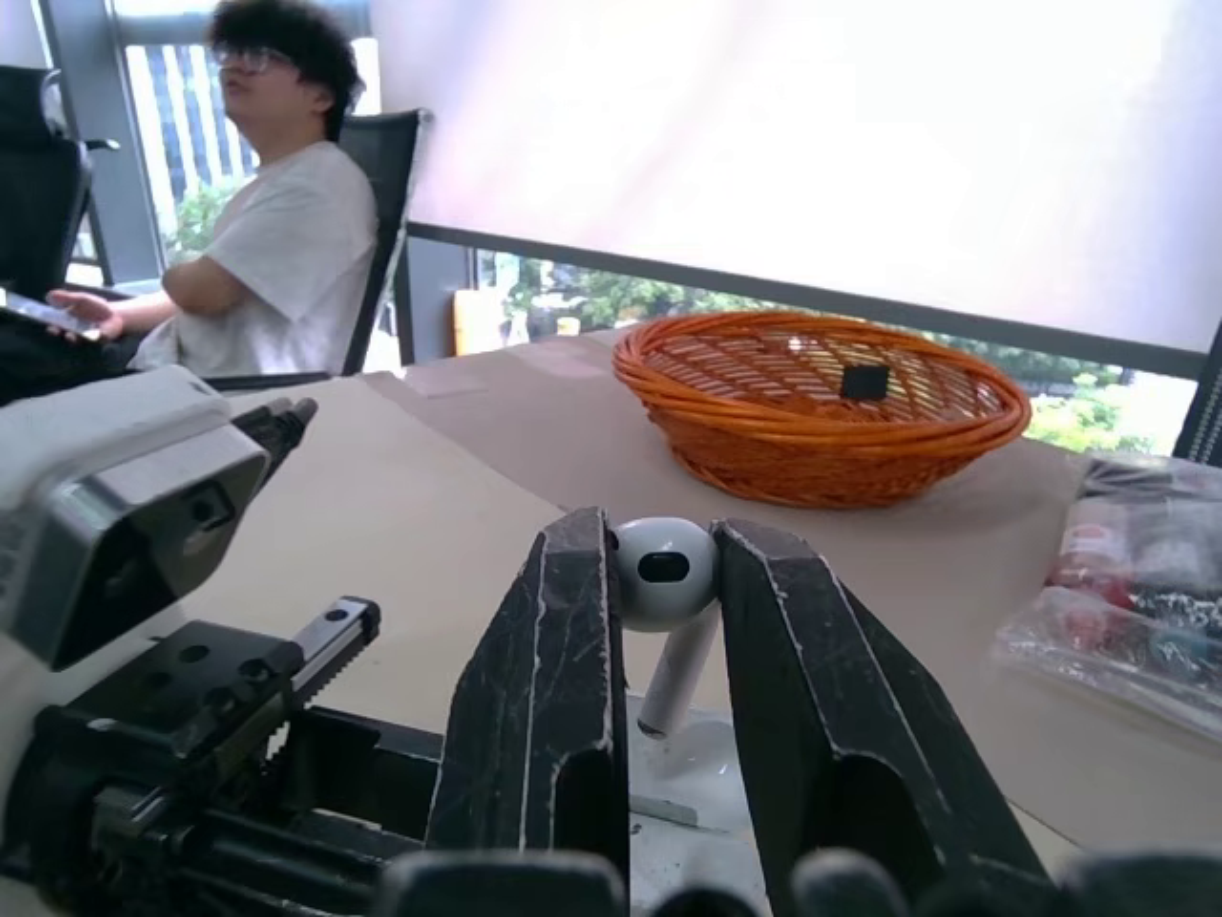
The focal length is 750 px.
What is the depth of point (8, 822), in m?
0.129
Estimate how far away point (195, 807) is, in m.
0.131
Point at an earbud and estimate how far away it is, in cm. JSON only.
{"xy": [663, 554], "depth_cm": 9.5}
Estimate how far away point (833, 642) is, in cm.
6.9
